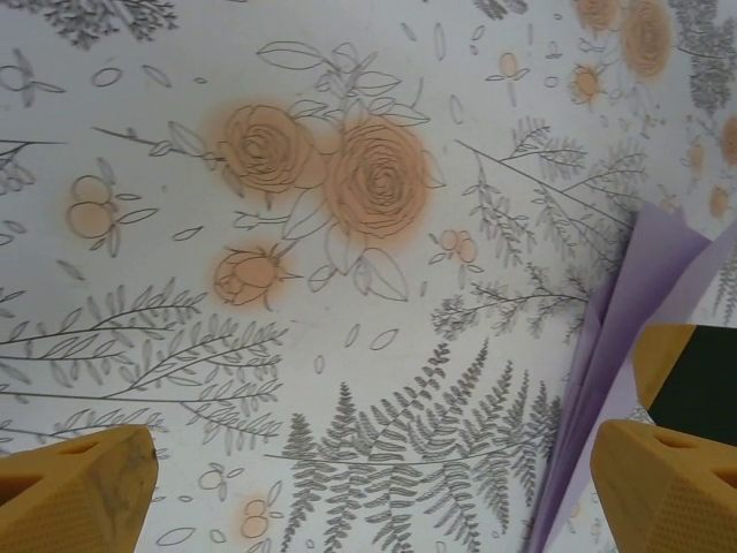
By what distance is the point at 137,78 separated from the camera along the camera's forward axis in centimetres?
12.1

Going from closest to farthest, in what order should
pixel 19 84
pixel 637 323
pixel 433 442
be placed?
pixel 19 84 → pixel 433 442 → pixel 637 323

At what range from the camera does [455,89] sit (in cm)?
17.2

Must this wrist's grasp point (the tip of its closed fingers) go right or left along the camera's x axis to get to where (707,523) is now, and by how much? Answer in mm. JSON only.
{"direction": "right", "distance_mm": 47}

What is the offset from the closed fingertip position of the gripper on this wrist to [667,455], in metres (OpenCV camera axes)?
(0.047, -0.006, -0.021)

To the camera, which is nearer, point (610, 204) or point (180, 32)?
point (180, 32)

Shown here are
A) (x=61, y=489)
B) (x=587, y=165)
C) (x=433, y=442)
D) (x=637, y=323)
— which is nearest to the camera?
(x=61, y=489)

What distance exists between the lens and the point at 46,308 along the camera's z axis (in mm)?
117

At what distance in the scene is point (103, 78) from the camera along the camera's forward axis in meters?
0.117

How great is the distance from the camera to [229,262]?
138mm

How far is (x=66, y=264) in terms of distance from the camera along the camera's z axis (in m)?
0.118

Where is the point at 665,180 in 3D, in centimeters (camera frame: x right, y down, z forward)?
(16.4, -5.2, 24.4)

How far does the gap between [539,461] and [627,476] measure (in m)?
0.149

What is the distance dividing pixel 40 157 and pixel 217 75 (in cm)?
5.1

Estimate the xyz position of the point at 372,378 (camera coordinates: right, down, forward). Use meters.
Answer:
(0.003, 0.037, 0.167)

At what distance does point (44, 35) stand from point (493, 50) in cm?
15.0

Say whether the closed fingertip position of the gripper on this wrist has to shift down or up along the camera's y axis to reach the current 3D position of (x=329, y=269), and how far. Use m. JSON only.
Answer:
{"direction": "up", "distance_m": 0.037}

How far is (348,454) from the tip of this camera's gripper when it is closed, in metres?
0.078

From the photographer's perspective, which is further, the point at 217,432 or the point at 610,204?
the point at 610,204

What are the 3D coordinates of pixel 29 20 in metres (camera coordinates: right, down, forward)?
(-0.081, -0.062, 0.109)

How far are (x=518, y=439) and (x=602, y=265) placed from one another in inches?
3.76

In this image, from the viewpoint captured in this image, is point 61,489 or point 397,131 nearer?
point 61,489

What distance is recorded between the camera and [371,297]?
16.3cm

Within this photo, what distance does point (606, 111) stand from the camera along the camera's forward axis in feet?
0.705

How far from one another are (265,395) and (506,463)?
12.3cm

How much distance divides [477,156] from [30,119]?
0.145m

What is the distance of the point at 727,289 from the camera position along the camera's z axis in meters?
0.290
